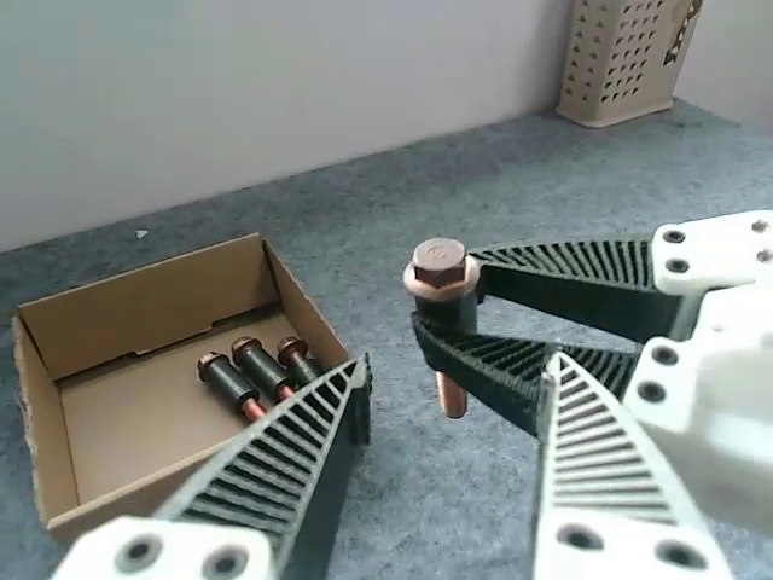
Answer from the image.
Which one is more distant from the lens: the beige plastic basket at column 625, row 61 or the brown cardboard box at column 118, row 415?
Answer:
The beige plastic basket, by depth.
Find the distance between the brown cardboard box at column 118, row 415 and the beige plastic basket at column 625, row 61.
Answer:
~59.2 cm
